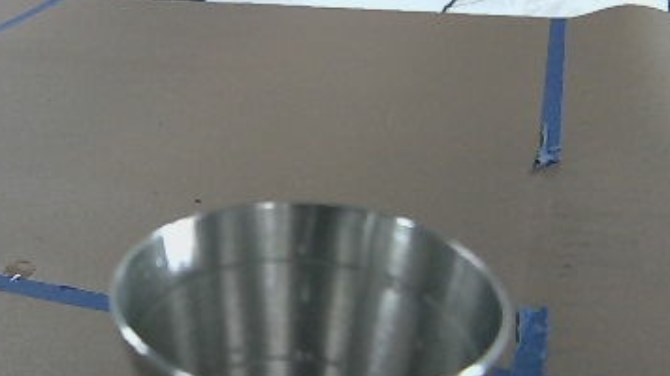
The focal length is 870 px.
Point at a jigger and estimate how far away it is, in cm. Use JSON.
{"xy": [311, 343], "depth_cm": 22.8}
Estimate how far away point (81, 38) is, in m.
0.641
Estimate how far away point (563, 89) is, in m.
0.493
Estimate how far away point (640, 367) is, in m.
0.274
